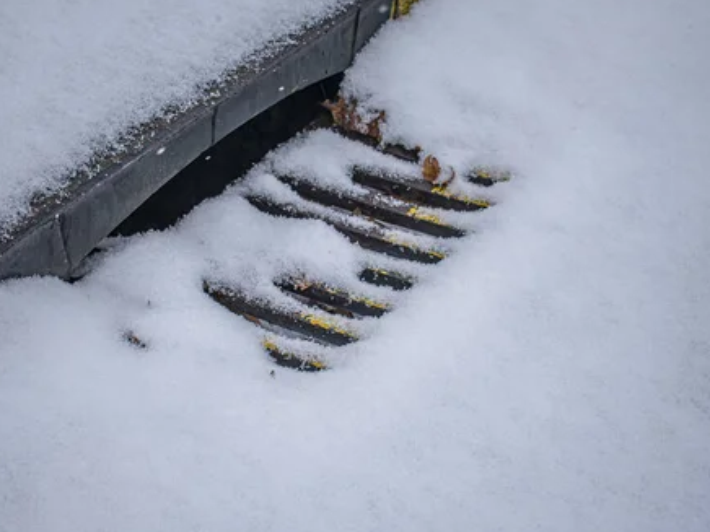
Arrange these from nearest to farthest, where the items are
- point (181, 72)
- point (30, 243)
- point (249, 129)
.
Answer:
point (30, 243) → point (181, 72) → point (249, 129)

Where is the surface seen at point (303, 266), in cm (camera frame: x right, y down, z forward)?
(-16, 0, 261)

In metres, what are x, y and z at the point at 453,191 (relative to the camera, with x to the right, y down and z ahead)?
(0.33, -0.25, 2.87)

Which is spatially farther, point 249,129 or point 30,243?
point 249,129

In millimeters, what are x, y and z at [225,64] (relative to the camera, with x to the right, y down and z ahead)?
(-401, -625, 2569)

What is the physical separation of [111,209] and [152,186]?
0.17m

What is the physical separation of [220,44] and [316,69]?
409 millimetres

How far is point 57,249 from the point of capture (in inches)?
87.3

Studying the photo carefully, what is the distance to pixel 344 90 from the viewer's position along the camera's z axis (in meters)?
3.10

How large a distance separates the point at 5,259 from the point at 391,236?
1217 millimetres

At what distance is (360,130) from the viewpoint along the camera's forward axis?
3064mm

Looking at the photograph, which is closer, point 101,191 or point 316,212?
point 101,191

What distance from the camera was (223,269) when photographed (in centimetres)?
257

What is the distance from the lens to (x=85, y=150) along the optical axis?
7.35ft

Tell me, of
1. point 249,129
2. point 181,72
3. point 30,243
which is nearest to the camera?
point 30,243

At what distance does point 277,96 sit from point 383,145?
1.50 ft

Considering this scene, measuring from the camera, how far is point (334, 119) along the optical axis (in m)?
3.10

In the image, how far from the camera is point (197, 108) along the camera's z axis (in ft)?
7.98

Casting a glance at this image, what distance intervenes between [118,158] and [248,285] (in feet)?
1.83

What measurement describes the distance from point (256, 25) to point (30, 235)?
3.51 ft

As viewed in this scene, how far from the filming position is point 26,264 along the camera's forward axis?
7.06 feet

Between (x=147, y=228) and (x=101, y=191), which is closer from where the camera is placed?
(x=101, y=191)

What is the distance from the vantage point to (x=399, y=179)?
2911 millimetres
